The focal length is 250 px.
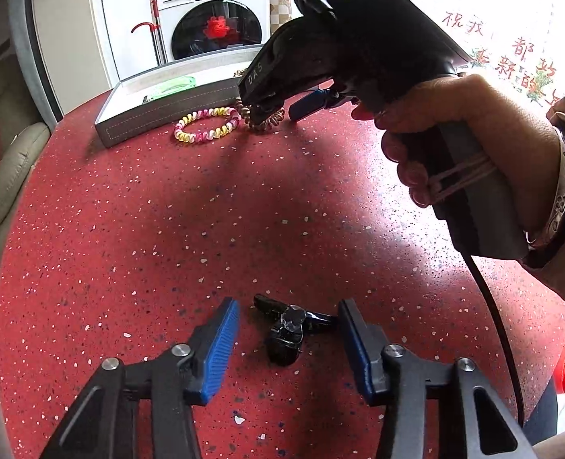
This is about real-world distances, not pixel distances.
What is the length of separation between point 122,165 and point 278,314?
0.22 metres

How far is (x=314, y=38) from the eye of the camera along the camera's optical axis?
3.43 inches

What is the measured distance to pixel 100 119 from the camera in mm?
229

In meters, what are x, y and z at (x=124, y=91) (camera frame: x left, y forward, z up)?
(0.294, 0.339, 0.259)

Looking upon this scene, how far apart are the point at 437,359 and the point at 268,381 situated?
9.4 cm

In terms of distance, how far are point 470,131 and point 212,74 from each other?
414mm

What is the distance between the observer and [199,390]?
0.198 ft

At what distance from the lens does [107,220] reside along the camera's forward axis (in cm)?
16.9

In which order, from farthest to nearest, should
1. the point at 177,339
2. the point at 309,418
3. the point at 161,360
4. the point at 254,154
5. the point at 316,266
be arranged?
the point at 254,154 > the point at 316,266 > the point at 177,339 > the point at 309,418 > the point at 161,360

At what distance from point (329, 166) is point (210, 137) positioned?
0.382 feet

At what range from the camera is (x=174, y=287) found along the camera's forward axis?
13.5 centimetres

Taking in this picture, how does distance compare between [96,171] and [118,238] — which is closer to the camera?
[118,238]

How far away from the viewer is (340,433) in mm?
87

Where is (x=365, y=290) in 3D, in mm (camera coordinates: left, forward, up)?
(-47, 134, -35)

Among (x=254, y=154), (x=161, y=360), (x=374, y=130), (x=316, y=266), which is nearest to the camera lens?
(x=161, y=360)

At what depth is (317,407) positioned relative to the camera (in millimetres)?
96

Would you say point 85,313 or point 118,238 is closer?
point 85,313

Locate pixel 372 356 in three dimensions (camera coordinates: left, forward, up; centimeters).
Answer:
(-3.0, 7.1, -4.2)

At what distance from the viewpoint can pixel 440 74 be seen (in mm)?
77

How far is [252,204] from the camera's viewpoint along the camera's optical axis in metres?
0.17

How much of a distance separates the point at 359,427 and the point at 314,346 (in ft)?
0.16

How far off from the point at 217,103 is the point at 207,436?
0.31m

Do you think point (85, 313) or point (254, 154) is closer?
point (85, 313)
